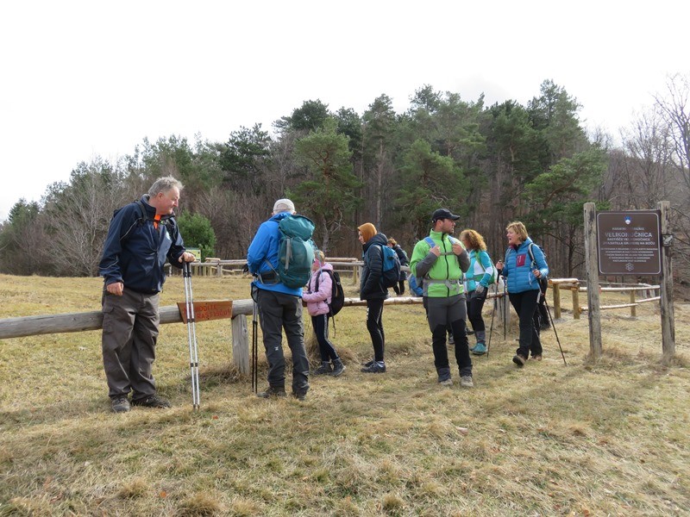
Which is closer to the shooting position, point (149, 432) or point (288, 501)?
point (288, 501)

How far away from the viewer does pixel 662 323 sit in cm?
682

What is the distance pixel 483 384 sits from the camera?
209 inches

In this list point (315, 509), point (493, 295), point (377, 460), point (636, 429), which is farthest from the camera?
point (493, 295)

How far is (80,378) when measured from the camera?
487 cm

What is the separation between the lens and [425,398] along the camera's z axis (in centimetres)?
471

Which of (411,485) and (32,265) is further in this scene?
(32,265)

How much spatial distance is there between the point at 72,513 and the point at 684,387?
6369 mm

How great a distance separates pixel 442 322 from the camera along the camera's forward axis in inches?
204

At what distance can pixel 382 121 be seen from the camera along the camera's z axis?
38750mm

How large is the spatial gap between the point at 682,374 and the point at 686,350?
8.49 ft

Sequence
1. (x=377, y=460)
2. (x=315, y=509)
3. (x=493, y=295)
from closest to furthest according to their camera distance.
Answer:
(x=315, y=509) → (x=377, y=460) → (x=493, y=295)

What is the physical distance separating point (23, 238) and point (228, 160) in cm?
1963

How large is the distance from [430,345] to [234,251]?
110ft

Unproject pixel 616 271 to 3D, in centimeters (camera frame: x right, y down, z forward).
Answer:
(392, 19, 664)

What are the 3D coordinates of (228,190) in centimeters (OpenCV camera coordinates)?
(-1042, -603, 4097)

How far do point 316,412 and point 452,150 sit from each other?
36.0m

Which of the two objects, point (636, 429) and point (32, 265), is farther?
point (32, 265)

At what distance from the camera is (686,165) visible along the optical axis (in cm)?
2464

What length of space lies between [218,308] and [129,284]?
1056 millimetres

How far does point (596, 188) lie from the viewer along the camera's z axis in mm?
32844

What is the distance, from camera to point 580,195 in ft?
97.7

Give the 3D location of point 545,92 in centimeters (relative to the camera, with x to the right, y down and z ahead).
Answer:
(1645, -1362, 3772)
